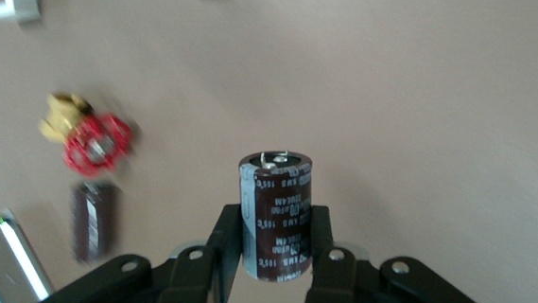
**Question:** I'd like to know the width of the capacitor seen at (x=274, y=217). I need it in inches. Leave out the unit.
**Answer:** 1.1

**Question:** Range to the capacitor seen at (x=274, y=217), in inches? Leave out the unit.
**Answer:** 5.5

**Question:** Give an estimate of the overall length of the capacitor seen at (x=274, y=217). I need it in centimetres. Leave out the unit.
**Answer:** 5.2

